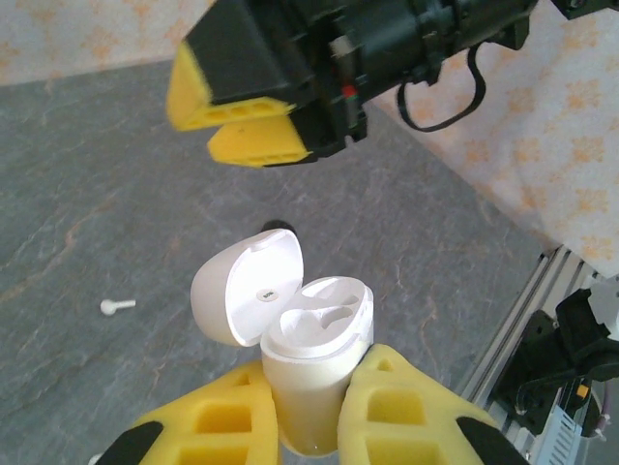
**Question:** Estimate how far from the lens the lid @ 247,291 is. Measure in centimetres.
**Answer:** 8.7

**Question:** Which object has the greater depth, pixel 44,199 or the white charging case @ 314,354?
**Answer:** pixel 44,199

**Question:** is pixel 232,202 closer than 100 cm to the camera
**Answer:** yes

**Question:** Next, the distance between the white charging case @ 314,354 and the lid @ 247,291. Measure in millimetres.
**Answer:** 22

